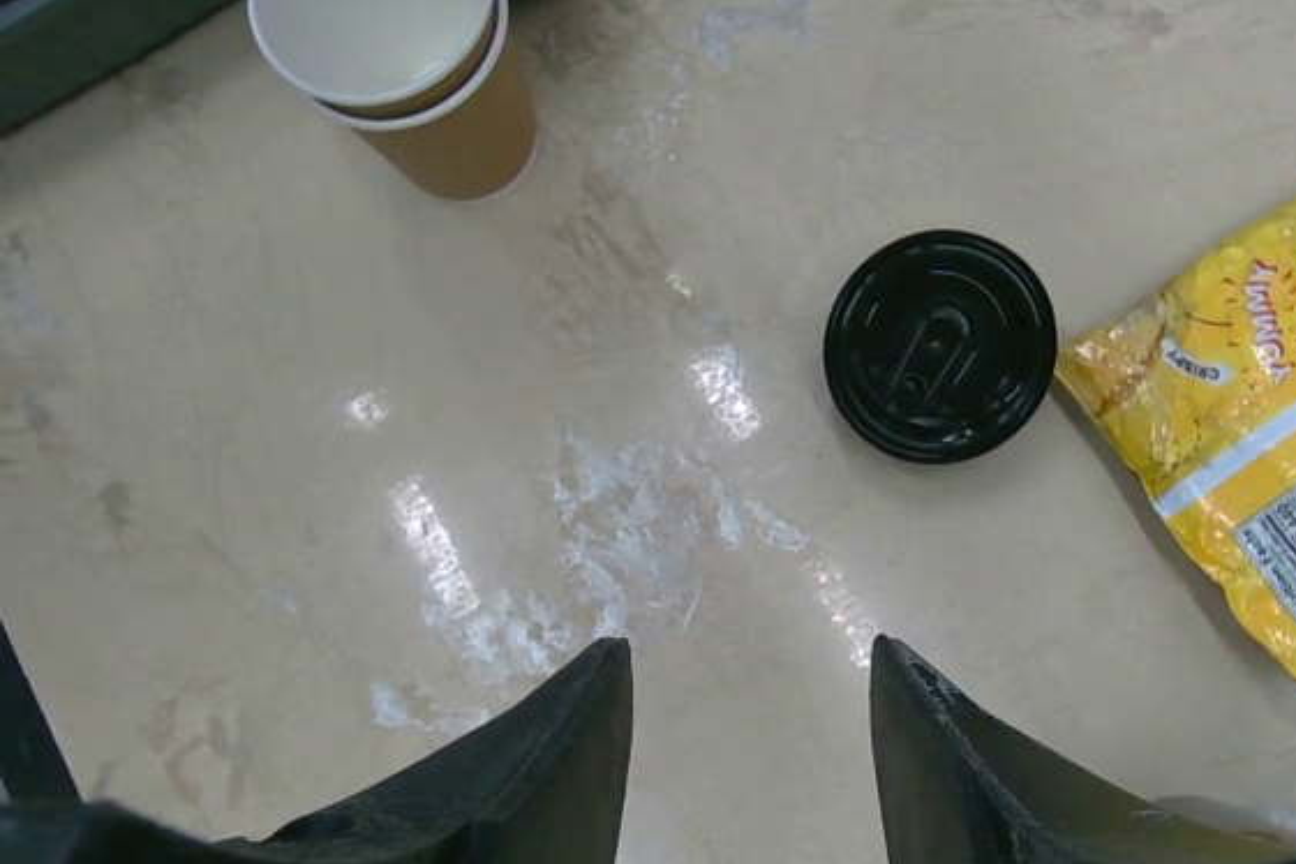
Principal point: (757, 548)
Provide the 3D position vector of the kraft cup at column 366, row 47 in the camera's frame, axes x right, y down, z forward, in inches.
(-5.8, -7.4, 13.3)
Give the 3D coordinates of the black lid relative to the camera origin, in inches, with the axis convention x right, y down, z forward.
(2.9, -3.4, 14.5)
